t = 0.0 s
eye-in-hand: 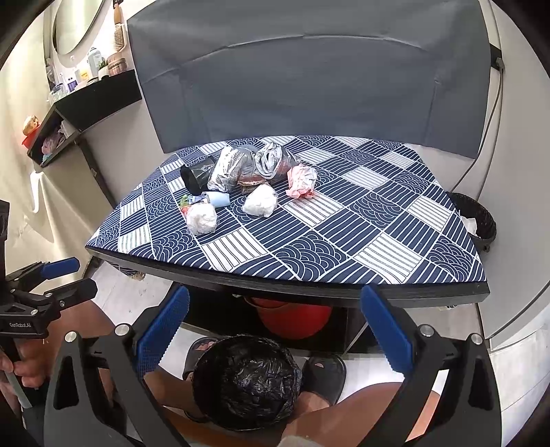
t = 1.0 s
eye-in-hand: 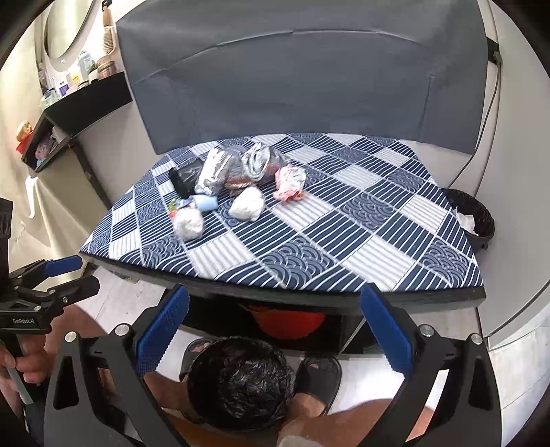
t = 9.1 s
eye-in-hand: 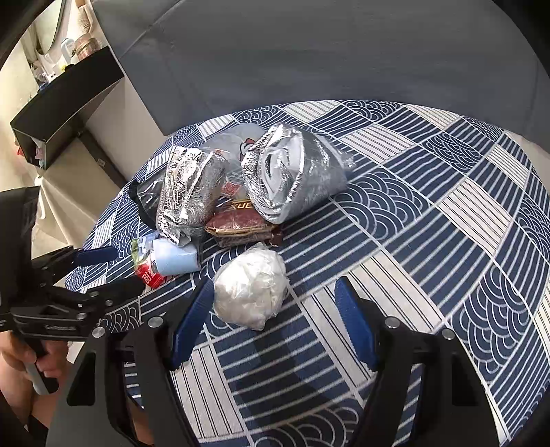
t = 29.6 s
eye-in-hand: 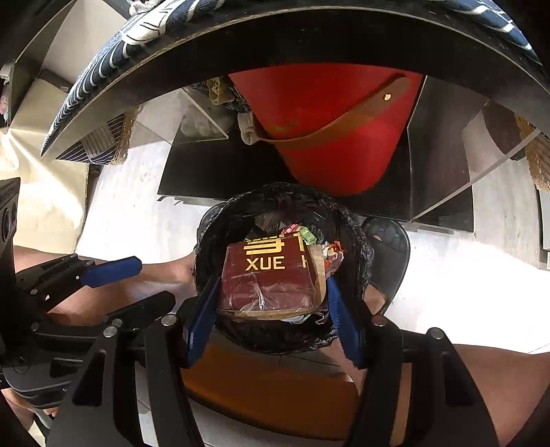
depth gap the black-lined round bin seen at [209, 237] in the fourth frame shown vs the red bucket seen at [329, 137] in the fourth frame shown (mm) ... 144
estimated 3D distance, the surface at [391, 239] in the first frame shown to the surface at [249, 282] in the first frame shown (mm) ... 204
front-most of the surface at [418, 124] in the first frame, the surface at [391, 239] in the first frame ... surface at [391, 239] in the first frame
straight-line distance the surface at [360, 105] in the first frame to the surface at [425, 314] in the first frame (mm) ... 670
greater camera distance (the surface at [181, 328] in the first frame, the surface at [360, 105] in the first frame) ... surface at [181, 328] in the first frame
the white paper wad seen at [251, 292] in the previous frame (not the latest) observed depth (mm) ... 121
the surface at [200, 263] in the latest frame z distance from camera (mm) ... 324
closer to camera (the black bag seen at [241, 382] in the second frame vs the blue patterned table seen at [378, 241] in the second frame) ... blue patterned table
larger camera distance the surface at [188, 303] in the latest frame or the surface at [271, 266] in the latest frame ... surface at [271, 266] in the latest frame
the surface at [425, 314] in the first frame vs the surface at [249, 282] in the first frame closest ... surface at [249, 282] in the first frame
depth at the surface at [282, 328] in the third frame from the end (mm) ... 463
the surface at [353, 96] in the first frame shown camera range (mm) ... 456
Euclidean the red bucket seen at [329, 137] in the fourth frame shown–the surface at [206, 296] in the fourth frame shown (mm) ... 172
